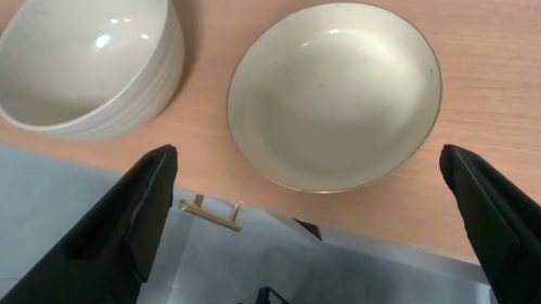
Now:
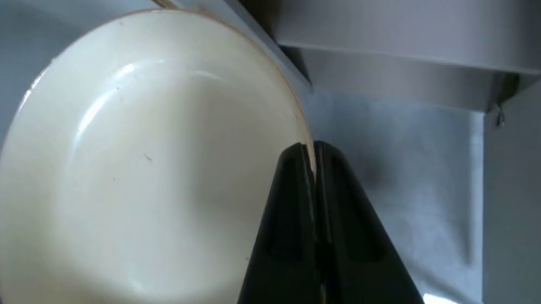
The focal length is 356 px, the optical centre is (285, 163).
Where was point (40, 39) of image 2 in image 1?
[70, 190]
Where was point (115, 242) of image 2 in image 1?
out of view
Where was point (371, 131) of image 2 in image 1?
[379, 285]
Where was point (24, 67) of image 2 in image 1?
[48, 217]
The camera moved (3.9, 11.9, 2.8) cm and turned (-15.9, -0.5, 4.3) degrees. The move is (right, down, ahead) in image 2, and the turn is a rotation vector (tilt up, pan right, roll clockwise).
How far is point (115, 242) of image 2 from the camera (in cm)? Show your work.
Match in image 1: out of view, so can't triangulate
Depth by eye ≈ 17.4 cm
